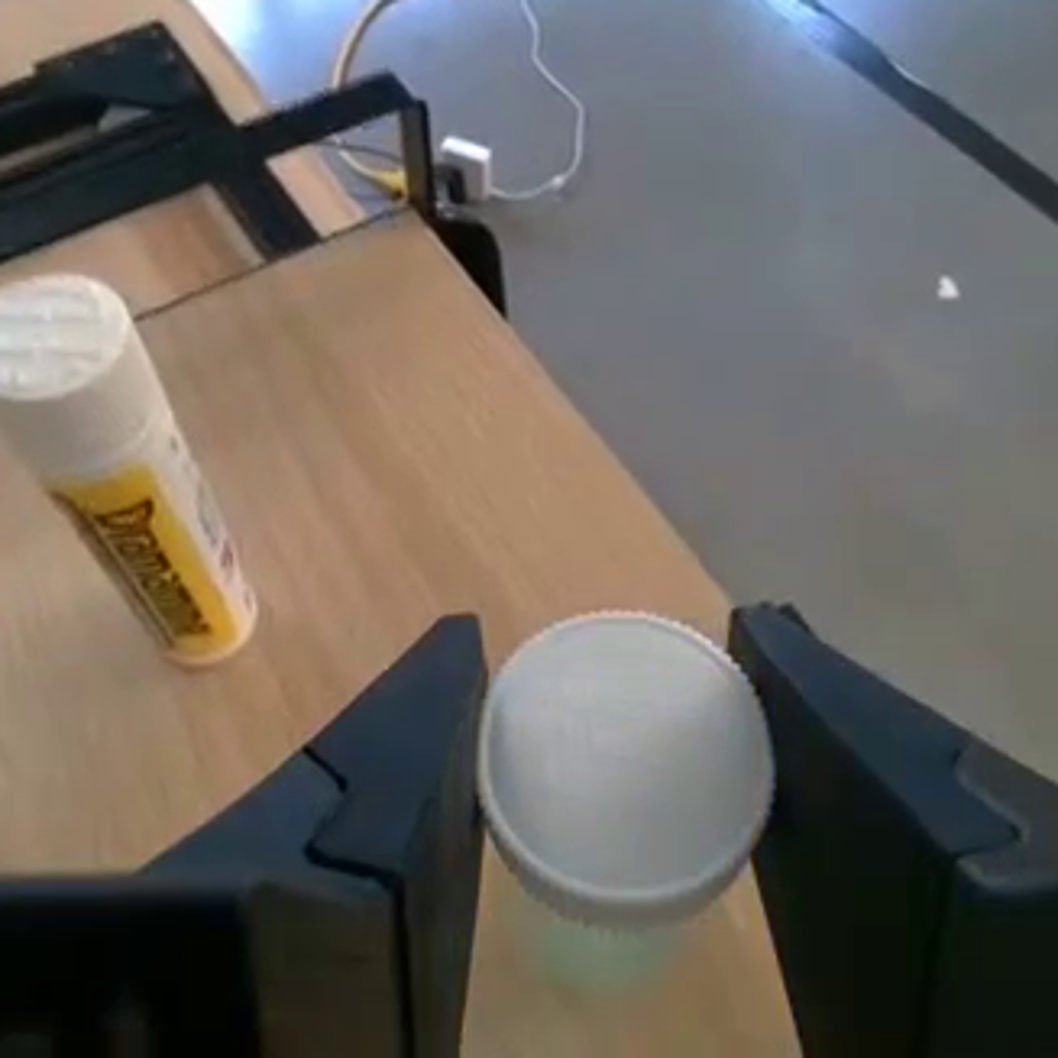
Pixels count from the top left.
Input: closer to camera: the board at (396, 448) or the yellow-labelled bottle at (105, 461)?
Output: the yellow-labelled bottle
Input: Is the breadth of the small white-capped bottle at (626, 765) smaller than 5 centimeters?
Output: yes
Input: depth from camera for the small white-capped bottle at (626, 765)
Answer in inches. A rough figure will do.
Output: 3 inches
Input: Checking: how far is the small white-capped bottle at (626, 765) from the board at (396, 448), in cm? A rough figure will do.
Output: 11 centimeters
